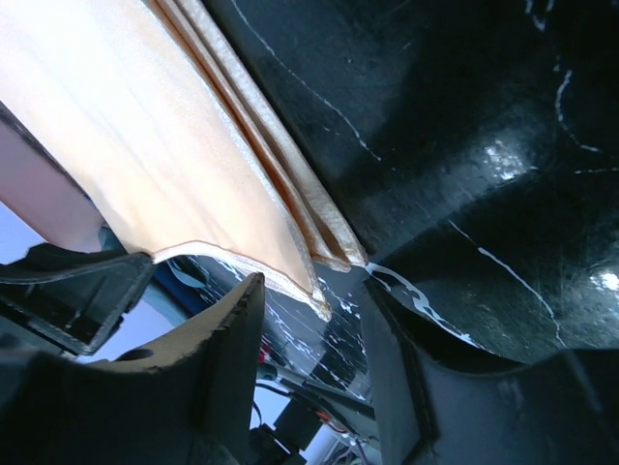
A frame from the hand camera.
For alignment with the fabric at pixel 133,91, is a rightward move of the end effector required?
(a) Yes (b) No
b
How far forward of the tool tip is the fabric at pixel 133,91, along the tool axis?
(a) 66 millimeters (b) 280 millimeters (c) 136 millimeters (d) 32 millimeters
a
